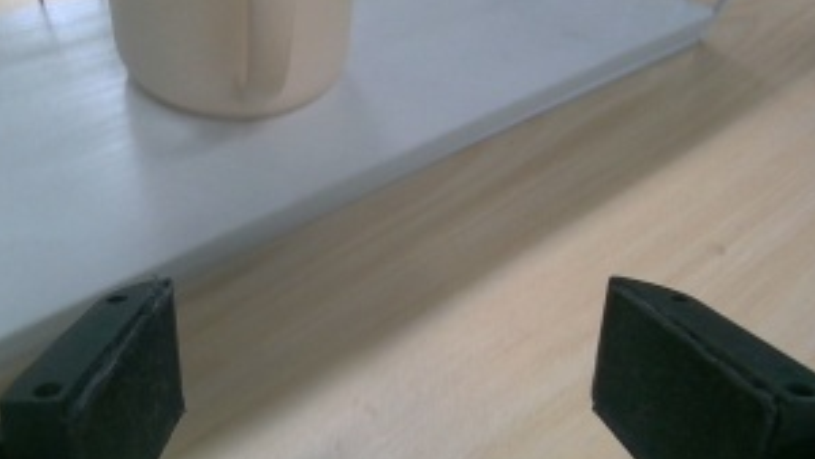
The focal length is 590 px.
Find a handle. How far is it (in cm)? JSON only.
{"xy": [254, 88], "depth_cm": 17.1}
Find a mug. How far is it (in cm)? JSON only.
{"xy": [229, 17], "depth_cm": 17.1}
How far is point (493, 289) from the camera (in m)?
0.19
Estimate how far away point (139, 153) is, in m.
0.19
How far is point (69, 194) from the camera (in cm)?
17.6
